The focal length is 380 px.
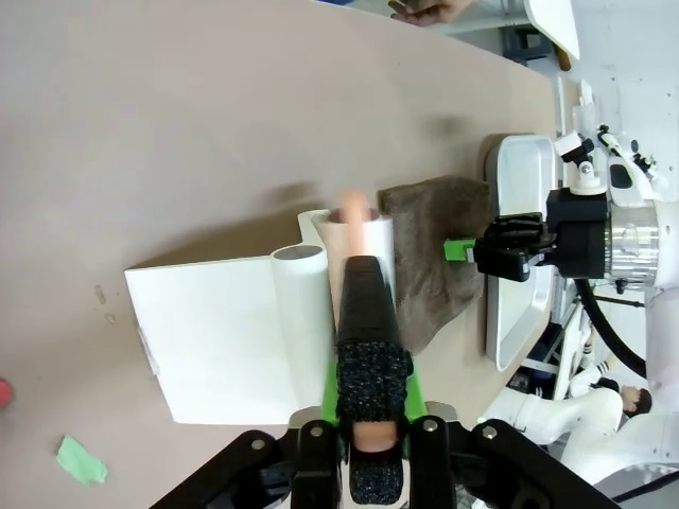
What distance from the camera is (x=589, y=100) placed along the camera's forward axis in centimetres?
180.9

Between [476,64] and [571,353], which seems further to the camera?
[571,353]

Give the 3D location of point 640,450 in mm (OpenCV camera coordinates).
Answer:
(636, 402, 561)

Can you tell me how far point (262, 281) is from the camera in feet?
0.604

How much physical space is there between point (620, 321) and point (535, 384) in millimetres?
1602

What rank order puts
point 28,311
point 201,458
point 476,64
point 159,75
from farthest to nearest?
point 476,64 → point 201,458 → point 159,75 → point 28,311

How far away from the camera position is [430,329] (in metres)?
0.396

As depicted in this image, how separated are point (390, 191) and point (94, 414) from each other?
11.09 inches

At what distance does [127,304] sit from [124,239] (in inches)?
1.44

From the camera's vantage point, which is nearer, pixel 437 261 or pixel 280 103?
pixel 280 103

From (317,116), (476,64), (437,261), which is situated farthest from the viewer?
(476,64)

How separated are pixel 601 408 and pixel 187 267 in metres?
0.928

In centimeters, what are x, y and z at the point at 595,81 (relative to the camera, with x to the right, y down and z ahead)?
(221.6, -155.1, 255.7)

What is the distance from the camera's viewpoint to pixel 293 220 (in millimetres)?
267

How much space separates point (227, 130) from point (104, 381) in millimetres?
165

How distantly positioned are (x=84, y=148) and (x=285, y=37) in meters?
0.155

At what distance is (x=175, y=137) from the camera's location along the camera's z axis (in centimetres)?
19.7

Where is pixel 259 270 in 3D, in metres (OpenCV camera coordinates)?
(-0.039, 0.005, 0.183)

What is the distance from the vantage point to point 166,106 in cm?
19.0

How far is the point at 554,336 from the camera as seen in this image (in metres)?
1.998

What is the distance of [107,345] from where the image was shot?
18.4 cm

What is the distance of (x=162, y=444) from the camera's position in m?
0.213

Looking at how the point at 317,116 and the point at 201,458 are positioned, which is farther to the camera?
the point at 317,116
